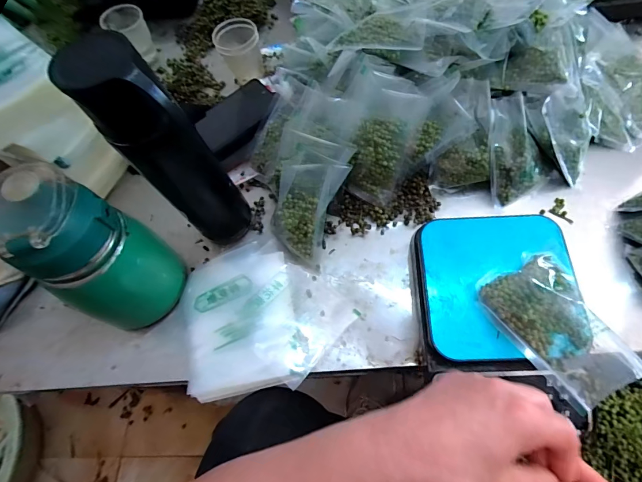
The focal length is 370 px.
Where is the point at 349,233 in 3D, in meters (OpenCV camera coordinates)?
(0.037, -0.009, 0.458)

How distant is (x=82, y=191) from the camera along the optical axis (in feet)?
1.11

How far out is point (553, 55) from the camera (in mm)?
372

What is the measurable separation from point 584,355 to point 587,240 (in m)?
0.16

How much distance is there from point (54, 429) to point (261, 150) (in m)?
0.88

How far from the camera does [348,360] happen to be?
397 millimetres

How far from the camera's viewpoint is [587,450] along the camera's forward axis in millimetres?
354

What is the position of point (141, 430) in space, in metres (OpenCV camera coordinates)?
(-0.392, 0.419, 0.842)

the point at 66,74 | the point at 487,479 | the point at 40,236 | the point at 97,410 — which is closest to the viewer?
the point at 487,479

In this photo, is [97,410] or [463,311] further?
[97,410]

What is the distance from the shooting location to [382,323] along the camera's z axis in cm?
40.2

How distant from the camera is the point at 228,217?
1.499 feet

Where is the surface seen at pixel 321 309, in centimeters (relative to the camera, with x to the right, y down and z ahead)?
(0.2, 8.0, 42.5)

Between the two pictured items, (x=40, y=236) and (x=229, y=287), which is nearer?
(x=40, y=236)

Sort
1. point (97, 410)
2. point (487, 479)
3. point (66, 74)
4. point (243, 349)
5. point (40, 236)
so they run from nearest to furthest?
1. point (487, 479)
2. point (66, 74)
3. point (40, 236)
4. point (243, 349)
5. point (97, 410)

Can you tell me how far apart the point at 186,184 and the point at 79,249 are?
0.353 feet

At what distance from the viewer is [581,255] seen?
1.328 ft

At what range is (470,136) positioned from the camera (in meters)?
0.41

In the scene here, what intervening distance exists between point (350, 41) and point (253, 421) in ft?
1.37

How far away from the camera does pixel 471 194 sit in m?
0.46

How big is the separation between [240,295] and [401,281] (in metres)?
0.18

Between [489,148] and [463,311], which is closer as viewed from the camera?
[463,311]
